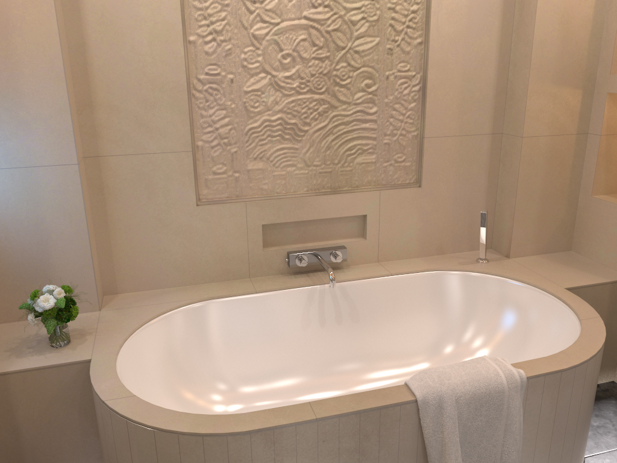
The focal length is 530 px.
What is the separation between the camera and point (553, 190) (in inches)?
103

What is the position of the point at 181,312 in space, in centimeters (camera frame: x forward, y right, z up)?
(220, -53, -33)

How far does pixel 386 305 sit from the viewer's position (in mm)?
2477

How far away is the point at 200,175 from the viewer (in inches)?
90.3

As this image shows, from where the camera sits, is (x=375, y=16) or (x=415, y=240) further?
(x=415, y=240)

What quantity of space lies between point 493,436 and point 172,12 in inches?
74.0

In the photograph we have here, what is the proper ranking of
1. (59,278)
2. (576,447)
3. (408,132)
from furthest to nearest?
(408,132), (59,278), (576,447)

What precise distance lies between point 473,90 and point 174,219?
4.90 feet

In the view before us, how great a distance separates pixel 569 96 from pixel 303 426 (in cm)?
196

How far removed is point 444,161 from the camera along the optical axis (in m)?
2.57

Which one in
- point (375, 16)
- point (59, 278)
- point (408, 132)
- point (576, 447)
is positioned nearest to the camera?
point (576, 447)

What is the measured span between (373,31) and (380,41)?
2.2 inches

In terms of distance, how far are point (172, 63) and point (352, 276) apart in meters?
1.20

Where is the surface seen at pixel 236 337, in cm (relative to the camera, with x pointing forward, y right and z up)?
(230, -31, -46)

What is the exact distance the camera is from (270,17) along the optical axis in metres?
2.18

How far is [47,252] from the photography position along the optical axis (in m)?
2.04

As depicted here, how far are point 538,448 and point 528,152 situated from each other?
1.34 metres

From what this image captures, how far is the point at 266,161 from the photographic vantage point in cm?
236

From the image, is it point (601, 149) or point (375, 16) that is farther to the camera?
point (601, 149)

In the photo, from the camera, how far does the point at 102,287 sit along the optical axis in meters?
2.29

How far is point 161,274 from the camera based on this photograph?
7.69 feet

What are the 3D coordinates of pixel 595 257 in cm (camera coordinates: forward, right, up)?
(261, 140, -13)
